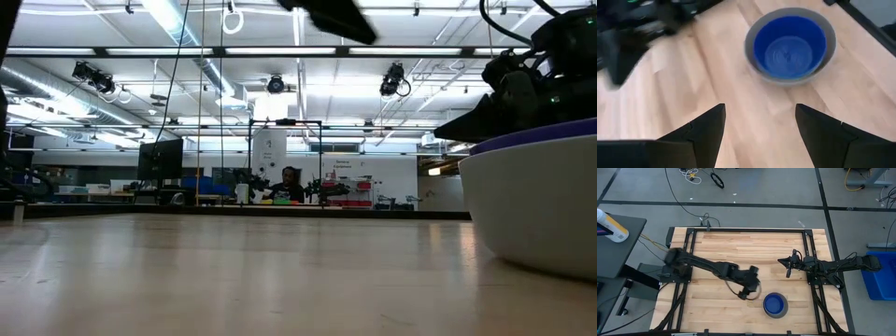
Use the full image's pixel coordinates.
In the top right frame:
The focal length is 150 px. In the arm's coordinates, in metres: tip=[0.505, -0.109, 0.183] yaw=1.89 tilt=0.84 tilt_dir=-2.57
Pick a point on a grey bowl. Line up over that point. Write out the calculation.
Grey bowl: pixel (749, 44)
Going straight down, the gripper lands at: (781, 139)
Gap right in the image ~ -0.038 m
Gap up in the image ~ 0.160 m
Image right, in the arm's axes = (cos(yaw), sin(yaw)) = (cos(1.89), sin(1.89)) = (-0.314, 0.949)
Image up, in the arm's axes = (-sin(yaw), cos(yaw)) = (-0.949, -0.314)
Move = gap right * image right + gap up * image up = -0.038 * (-0.314, 0.949) + 0.160 * (-0.949, -0.314) = (-0.140, -0.086) m
Target = tip + move = (0.505, -0.109) + (-0.140, -0.086) = (0.365, -0.195) m
Distance to move = sqrt((-0.140)**2 + (-0.086)**2) = 0.164 m
Lined up to begin with (within 0.02 m)? 0.164 >= 0.02, so no
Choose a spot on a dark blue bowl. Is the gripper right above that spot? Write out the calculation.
Dark blue bowl: pixel (789, 44)
Going straight down, the gripper lands at: (781, 139)
Gap right in the image ~ 0.036 m
Gap up in the image ~ 0.170 m
Image right, in the arm's axes = (cos(yaw), sin(yaw)) = (cos(1.89), sin(1.89)) = (-0.314, 0.949)
Image up, in the arm's axes = (-sin(yaw), cos(yaw)) = (-0.949, -0.314)
Move = gap right * image right + gap up * image up = 0.036 * (-0.314, 0.949) + 0.170 * (-0.949, -0.314) = (-0.173, -0.019) m
Target = tip + move = (0.505, -0.109) + (-0.173, -0.019) = (0.332, -0.128) m
Distance to move = sqrt((-0.173)**2 + (-0.019)**2) = 0.174 m
Lined up (within 0.02 m)? 0.174 >= 0.02, so no
